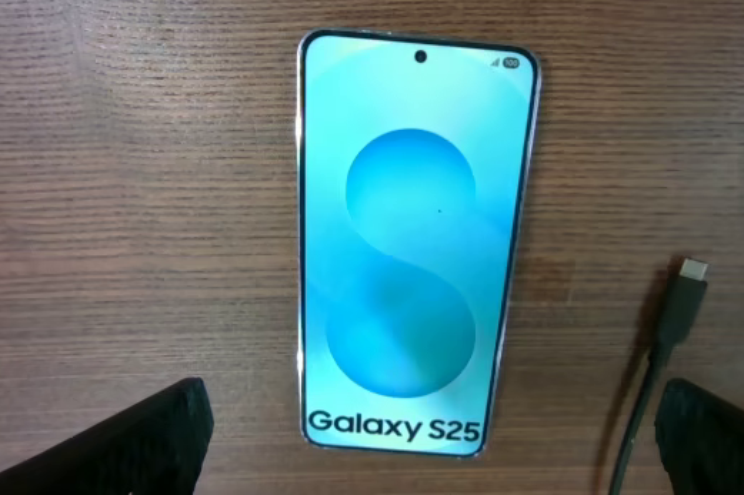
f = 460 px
My fingers reach the phone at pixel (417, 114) once I move 6 mm to the left, 45 mm up and 71 mm forward.
